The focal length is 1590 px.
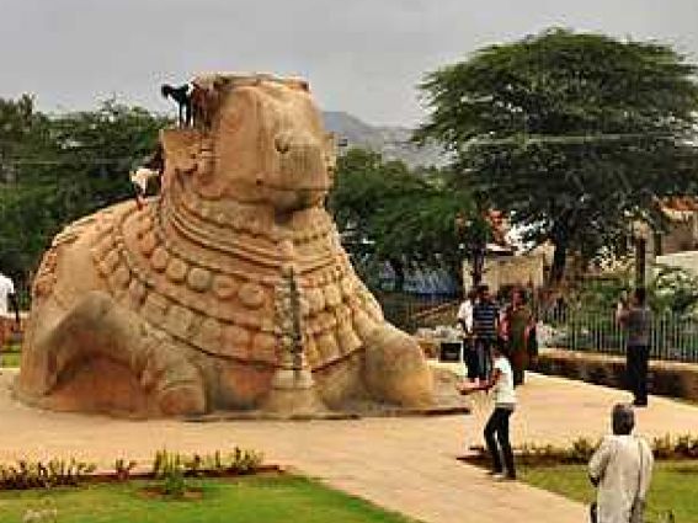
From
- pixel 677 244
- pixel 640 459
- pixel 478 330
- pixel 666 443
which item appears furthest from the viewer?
pixel 677 244

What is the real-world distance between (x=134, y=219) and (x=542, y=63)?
68.4 ft

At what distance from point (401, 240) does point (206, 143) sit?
17688 millimetres

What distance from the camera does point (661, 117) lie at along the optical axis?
34.9 meters

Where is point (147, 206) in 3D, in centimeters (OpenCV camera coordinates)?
(-205, -56, 1610)

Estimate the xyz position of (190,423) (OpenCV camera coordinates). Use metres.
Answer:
(-1.43, 1.46, 14.30)

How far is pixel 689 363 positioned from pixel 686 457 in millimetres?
7200

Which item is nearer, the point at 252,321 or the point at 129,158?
the point at 252,321

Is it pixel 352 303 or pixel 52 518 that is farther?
pixel 352 303

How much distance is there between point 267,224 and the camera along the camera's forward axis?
1509 centimetres

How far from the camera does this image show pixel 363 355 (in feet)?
50.3

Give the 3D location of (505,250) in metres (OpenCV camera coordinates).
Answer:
(3.58, -0.25, 36.28)

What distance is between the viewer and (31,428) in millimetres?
14068

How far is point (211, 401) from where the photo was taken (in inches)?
577

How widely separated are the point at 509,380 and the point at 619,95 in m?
24.0

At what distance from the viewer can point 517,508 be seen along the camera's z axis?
35.7 ft

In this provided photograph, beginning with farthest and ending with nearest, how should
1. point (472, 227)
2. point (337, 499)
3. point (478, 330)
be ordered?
point (472, 227) > point (478, 330) > point (337, 499)

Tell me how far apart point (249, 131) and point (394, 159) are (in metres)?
27.1

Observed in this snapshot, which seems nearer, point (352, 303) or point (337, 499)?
point (337, 499)

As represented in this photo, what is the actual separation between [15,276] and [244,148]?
58.1ft

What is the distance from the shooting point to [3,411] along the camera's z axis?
15331 mm

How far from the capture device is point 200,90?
15690 mm

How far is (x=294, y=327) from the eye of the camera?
14669mm
